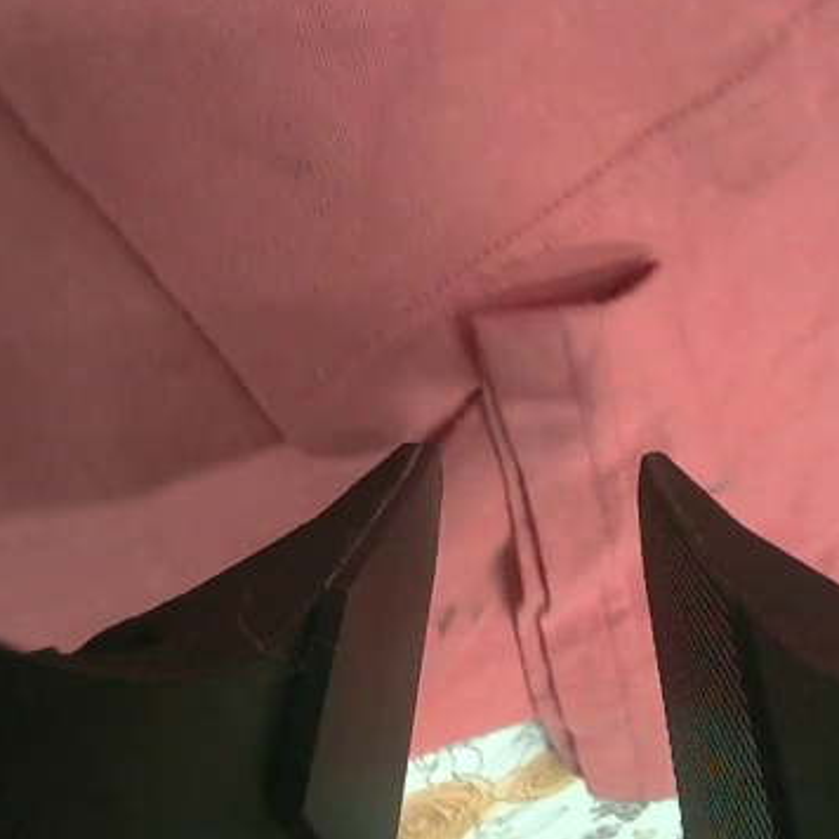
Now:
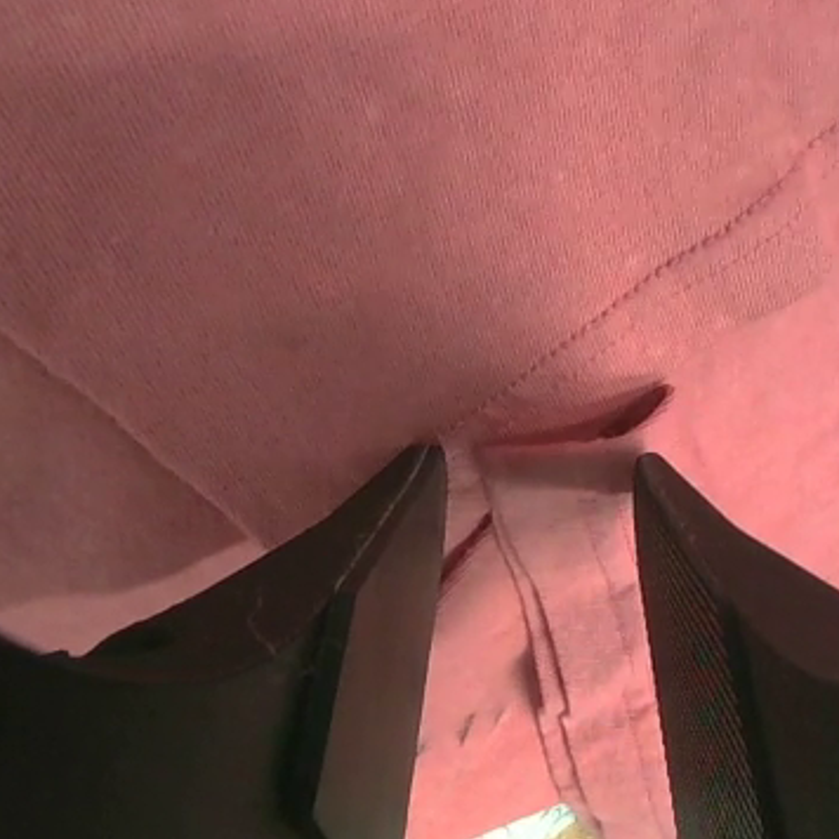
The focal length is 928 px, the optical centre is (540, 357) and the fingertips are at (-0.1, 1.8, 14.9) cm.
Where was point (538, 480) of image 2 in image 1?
[529, 349]
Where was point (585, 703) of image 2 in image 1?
[565, 596]
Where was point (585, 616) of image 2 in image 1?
[569, 502]
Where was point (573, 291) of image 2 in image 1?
[569, 144]
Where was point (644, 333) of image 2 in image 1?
[635, 197]
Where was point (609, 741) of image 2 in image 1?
[586, 646]
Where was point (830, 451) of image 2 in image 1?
[807, 356]
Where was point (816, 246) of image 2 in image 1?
[801, 120]
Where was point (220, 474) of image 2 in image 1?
[219, 303]
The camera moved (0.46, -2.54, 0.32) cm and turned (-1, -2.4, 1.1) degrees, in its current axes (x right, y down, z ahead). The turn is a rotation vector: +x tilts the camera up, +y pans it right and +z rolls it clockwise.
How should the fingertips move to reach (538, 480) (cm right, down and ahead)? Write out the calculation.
In image 1: (529, 349)
Lens distortion: small
Without the rotation = (529, 349) rotated by (1, 2.4, -1.1) degrees = (568, 333)
Parallax in y = 333 - 480 = -147 px
Pixels from centre = 333 - 357 = -24 px
Depth = (focal length * move down - pixels from centre * move ahead) / parallax = (928 * (-2.54) - (-24) * 0.32) / (-147) = (-2357.12 - (-7.68)) / (-147) = -2349.44 / (-147) = 16.0 cm
Right of the camera = (x - centre x) * depth / focal length = (538 - 540) * 16.0 / 928 = 0.0 cm
Down from the camera = (y - centre y) * depth / focal length = (480 - 357) * 16.0 / 928 = 2.1 cm
From the fingertips = (right, down, depth) - fingertips = (0.0, 2.1, 16.0) - (-0.1, 1.8, 14.9) = (0.1, 0.3, 1.1) cm
Would the fingertips close on that exact spot? maybe
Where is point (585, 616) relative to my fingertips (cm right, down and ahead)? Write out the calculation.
In image 1: (569, 502)
Lens distortion: small
Without the rotation = (569, 502) rotated by (1, 2.4, -1.1) degrees = (610, 485)
Parallax in y = 485 - 616 = -131 px
Pixels from centre = 485 - 357 = 128 px
Depth = (focal length * move down - pixels from centre * move ahead) / parallax = (928 * (-2.54) - 128 * 0.32) / (-131) = (-2357.12 - 40.96) / (-131) = -2398.08 / (-131) = 18.3 cm
Right of the camera = (x - centre x) * depth / focal length = (585 - 540) * 18.3 / 928 = 0.9 cm
Down from the camera = (y - centre y) * depth / focal length = (616 - 357) * 18.3 / 928 = 5.1 cm
From the fingertips = (right, down, depth) - fingertips = (0.9, 5.1, 18.3) - (-0.1, 1.8, 14.9) = (1.0, 3.3, 3.4) cm
Would the fingertips close on that exact spot? no
